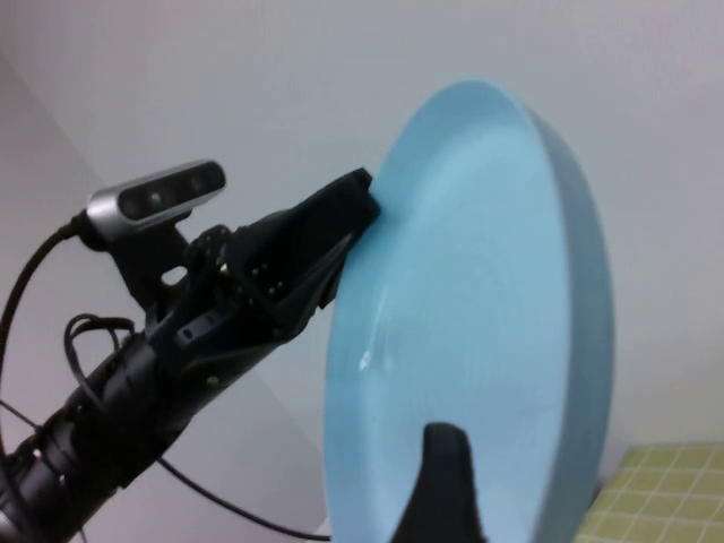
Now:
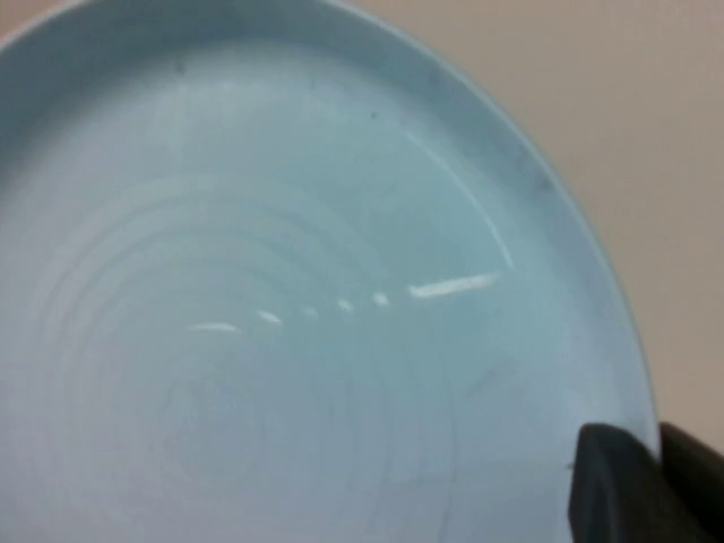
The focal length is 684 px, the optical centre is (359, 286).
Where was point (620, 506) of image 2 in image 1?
on the gripper
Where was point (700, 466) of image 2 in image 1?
on the gripper
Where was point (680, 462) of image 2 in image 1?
on the gripper
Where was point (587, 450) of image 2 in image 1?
on the gripper
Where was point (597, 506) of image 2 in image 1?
on the gripper
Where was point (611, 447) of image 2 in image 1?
on the gripper
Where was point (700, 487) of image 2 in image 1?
on the gripper
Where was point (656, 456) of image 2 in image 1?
on the gripper
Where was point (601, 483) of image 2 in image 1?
on the gripper
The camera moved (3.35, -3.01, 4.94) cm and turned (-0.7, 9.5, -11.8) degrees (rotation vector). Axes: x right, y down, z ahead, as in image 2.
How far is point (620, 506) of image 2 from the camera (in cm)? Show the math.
In image 1: it moves with the camera, so can't triangulate
Depth ≈ 9.0 cm
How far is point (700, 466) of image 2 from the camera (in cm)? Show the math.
In image 1: it moves with the camera, so can't triangulate
Depth ≈ 9.8 cm
